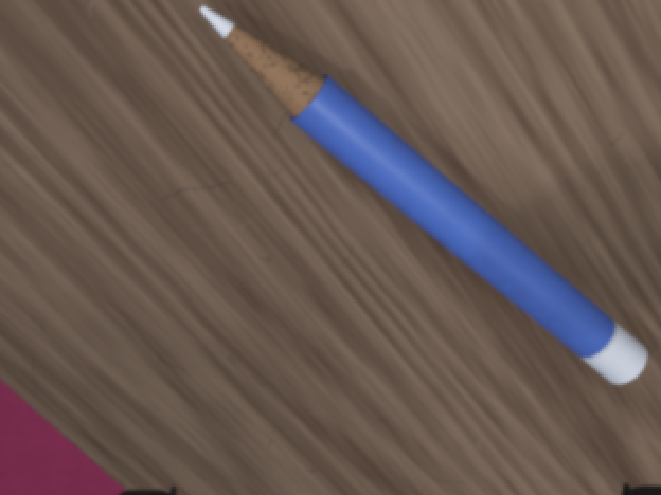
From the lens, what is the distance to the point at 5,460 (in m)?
1.47

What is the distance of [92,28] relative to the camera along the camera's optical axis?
18.7cm

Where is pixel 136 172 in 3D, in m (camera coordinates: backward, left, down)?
(-0.203, 0.046, -0.018)

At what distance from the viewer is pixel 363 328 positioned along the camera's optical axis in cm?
22.4

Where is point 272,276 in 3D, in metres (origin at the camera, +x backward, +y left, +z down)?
(-0.216, 0.015, 0.007)

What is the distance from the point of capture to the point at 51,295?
0.22 m

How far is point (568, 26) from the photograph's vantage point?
18.8 centimetres

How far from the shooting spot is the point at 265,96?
194mm

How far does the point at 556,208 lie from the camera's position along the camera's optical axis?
20.8 cm

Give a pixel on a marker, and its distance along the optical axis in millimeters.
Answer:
(437, 206), 194 millimeters

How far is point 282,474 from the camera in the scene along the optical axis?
0.813 ft
